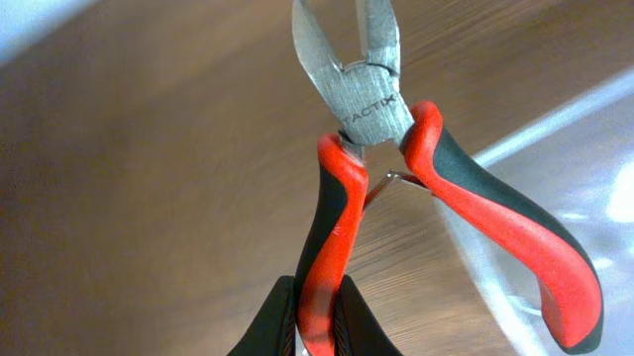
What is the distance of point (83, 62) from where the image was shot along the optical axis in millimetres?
383

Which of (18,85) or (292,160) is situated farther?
(18,85)

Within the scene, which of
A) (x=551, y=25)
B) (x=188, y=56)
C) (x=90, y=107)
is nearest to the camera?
(x=551, y=25)

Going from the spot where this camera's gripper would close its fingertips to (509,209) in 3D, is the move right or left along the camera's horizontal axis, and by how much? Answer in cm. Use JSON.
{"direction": "right", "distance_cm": 4.0}

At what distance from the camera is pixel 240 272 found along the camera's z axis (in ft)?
1.143

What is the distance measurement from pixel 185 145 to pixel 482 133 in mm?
305

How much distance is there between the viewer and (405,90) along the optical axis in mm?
306

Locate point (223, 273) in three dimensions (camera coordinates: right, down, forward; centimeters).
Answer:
(-10.4, 10.4, 35.3)

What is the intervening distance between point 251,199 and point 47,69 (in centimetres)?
31.3

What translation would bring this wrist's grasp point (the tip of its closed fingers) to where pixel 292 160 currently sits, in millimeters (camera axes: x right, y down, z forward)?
(-25, -52, 236)

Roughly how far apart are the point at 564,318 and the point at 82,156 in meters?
0.469

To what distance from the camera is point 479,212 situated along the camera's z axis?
0.064 metres

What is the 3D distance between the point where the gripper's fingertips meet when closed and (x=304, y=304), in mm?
13

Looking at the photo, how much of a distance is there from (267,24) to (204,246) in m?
0.249

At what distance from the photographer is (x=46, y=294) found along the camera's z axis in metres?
0.407

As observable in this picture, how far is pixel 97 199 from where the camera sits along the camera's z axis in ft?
1.263

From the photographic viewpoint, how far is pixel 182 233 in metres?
0.362

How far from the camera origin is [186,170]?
0.358m

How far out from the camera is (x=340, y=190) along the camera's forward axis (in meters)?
0.064

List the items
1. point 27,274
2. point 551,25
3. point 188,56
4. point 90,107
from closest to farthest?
point 551,25
point 188,56
point 90,107
point 27,274

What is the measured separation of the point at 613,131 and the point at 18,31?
0.655m

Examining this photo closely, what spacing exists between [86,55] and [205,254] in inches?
10.99

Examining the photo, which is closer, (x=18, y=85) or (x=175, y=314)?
(x=175, y=314)

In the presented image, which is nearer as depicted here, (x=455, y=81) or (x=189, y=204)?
(x=455, y=81)

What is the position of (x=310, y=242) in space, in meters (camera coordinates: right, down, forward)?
(-0.002, 0.015, 0.077)

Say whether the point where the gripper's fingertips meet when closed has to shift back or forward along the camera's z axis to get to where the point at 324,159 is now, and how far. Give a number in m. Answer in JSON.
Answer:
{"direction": "back", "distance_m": 0.031}

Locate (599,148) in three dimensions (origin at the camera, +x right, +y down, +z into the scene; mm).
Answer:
(243, -26, 274)
